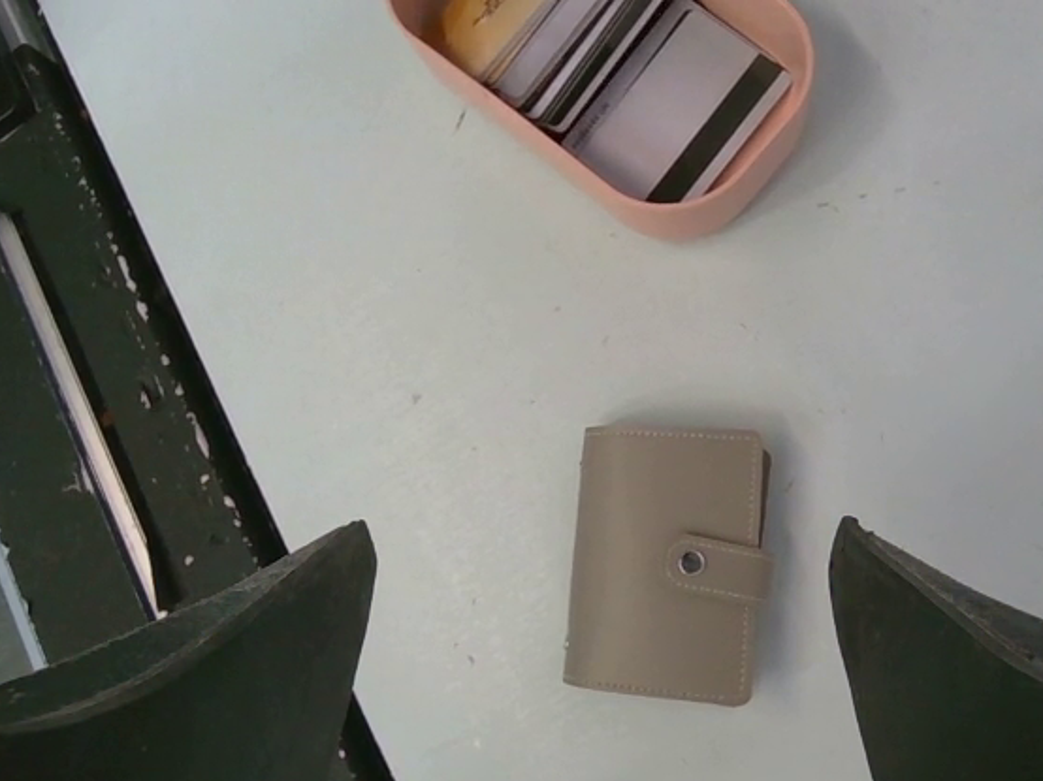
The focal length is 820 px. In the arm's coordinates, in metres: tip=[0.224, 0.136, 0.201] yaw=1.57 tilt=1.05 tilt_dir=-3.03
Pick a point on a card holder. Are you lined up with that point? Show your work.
Card holder: at (669, 565)
Going straight down, the gripper lands at: (682, 556)
Offset right in the image ≈ -0.005 m
Offset up in the image ≈ -0.004 m
Image right, in the arm's axes = (cos(yaw), sin(yaw)) = (cos(1.57), sin(1.57)) = (0.001, 1.000)
Image up, in the arm's axes = (-sin(yaw), cos(yaw)) = (-1.000, 0.001)
Move = offset right × image right + offset up × image up = -0.005 × (0.001, 1.000) + (-0.004) × (-1.000, 0.001) = (0.004, -0.005) m
New position = tip + move = (0.224, 0.136) + (0.004, -0.005) = (0.228, 0.131) m
Distance to move = √(0.004² + (-0.005)²) = 0.006 m
Lined up (within 0.02 m)? 0.006 < 0.02, so yes
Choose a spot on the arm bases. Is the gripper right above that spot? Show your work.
Arm bases: at (48, 377)
Going straight down, the gripper lands at: (682, 556)
Offset right in the image ≈ -0.320 m
Offset up in the image ≈ 0.089 m
Image right, in the arm's axes = (cos(yaw), sin(yaw)) = (cos(1.57), sin(1.57)) = (0.001, 1.000)
Image up, in the arm's axes = (-sin(yaw), cos(yaw)) = (-1.000, 0.001)
Move = offset right × image right + offset up × image up = -0.320 × (0.001, 1.000) + 0.089 × (-1.000, 0.001) = (-0.089, -0.320) m
New position = tip + move = (0.224, 0.136) + (-0.089, -0.320) = (0.135, -0.184) m
Distance to move = √((-0.089)² + (-0.320)²) = 0.332 m
Lined up (within 0.02 m)? 0.332 ≥ 0.02, so no
